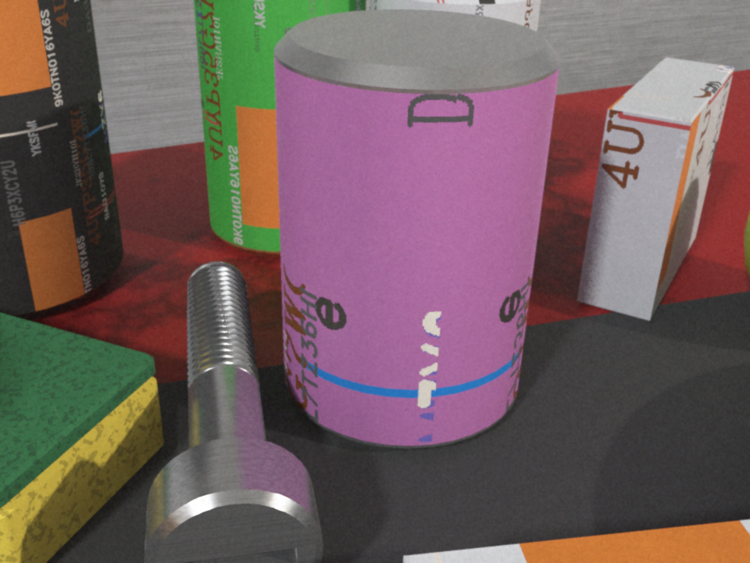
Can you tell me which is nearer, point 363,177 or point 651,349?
point 363,177

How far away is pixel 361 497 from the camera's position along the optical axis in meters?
0.225

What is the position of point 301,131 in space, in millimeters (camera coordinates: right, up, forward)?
(-18, 37, 206)

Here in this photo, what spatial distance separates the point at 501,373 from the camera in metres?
0.239

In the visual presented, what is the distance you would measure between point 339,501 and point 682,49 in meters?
0.772

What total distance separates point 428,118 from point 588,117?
0.361 m

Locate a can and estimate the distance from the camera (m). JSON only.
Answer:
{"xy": [408, 218], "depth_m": 0.203}

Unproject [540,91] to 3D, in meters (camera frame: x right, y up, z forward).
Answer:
(0.040, 0.046, 0.202)

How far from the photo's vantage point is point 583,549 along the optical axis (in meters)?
0.154

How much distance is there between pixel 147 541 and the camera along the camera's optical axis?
0.176 meters

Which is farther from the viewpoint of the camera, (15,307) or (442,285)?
(15,307)

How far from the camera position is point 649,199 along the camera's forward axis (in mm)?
289

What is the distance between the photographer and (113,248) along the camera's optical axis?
318 mm

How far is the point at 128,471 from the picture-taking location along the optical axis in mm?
225

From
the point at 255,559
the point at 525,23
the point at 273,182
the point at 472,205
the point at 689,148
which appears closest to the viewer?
the point at 255,559

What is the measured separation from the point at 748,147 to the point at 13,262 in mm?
396

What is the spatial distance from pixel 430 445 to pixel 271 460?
6.6 centimetres

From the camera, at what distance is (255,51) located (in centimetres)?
30.4
